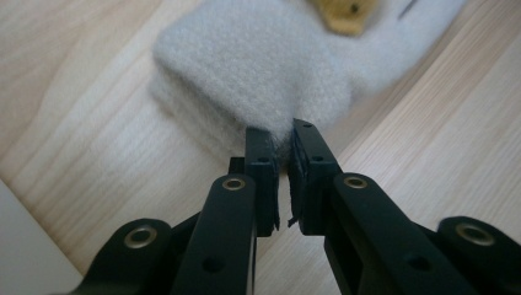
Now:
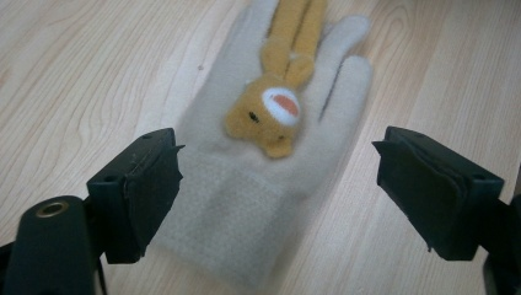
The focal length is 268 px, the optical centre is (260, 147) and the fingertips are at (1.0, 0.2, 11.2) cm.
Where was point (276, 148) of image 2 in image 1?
[343, 21]
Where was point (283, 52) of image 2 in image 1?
out of view
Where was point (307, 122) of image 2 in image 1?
[387, 10]
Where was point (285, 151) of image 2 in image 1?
[354, 29]
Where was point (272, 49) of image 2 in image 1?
out of view
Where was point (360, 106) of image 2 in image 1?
[448, 22]
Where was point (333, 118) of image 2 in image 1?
[416, 20]
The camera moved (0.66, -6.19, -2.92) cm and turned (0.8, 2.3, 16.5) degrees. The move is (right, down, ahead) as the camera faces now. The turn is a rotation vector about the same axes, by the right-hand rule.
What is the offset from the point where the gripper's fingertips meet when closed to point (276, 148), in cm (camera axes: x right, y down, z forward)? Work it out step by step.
Match in image 1: (343, 21)
Lens distortion: small
Corrected for the turn = (343, 21) rotated by (-0.8, -2.3, -16.5) degrees = (293, 10)
Parallax in y = 10 - 148 = -138 px
Pixels from centre = 10 - 147 = -137 px
Depth = (focal length * move down - pixels from centre * move ahead) / parallax = (268 * (-6.19) - (-137) * (-2.92)) / (-138) = (-1658.92 - 400.04) / (-138) = -2058.96 / (-138) = 14.9 cm
Right of the camera = (x - centre x) * depth / focal length = (276 - 260) * 14.9 / 268 = 0.9 cm
Down from the camera = (y - centre y) * depth / focal length = (148 - 147) * 14.9 / 268 = 0.1 cm
From the fingertips = (right, down, depth) - fingertips = (0.9, 0.1, 14.9) - (1.0, 0.2, 11.2) = (-0.1, -0.1, 3.7) cm
Would the fingertips close on that exact spot? no
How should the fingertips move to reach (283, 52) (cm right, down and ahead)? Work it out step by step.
Match in image 1: out of view, so can't triangulate
Depth by eye: about 16.3 cm
Right of the camera = (x - centre x) * depth / focal length = (283 - 260) * 16.3 / 268 = 1.4 cm
Down from the camera = (y - centre y) * depth / focal length = (52 - 147) * 16.3 / 268 = -5.8 cm
From the fingertips = (right, down, depth) - fingertips = (1.4, -5.8, 16.3) - (1.0, 0.2, 11.2) = (0.4, -6.0, 5.1) cm
Would the fingertips close on that exact spot? no
